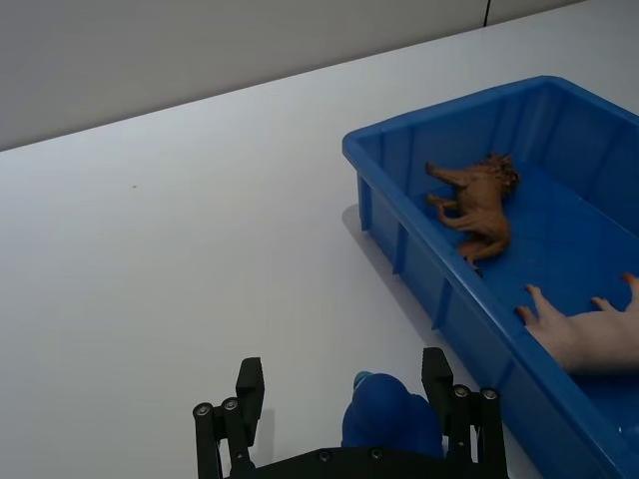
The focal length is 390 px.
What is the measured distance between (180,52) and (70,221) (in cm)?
21.9

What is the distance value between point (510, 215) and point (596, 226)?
0.187 feet

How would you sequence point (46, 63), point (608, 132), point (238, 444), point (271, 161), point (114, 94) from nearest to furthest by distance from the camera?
point (238, 444) < point (608, 132) < point (271, 161) < point (46, 63) < point (114, 94)

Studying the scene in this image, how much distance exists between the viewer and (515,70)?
1.476 feet

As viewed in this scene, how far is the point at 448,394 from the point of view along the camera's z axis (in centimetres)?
15.7

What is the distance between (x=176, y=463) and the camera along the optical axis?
194mm

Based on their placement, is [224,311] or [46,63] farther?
[46,63]

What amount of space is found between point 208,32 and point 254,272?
294mm

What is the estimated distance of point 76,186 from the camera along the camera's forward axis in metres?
0.34

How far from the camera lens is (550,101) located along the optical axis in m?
0.29

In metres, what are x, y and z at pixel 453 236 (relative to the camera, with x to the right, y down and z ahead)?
(0.092, 0.002, 0.272)

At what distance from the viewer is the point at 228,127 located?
1.302ft

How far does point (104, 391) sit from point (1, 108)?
1.090 feet

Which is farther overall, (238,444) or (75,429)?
(75,429)

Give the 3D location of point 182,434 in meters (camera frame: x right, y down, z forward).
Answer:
(-0.072, 0.105, 0.203)

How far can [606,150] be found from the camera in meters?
0.26

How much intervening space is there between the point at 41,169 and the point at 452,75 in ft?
1.44

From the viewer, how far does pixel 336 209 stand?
311 millimetres

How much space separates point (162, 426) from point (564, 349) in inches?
8.07

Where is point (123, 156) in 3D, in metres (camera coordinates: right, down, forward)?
(-0.188, -0.074, 0.371)

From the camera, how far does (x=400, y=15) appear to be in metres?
0.50

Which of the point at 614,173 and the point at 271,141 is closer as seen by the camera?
the point at 614,173

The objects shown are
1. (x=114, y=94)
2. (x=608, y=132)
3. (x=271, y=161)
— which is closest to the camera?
(x=608, y=132)
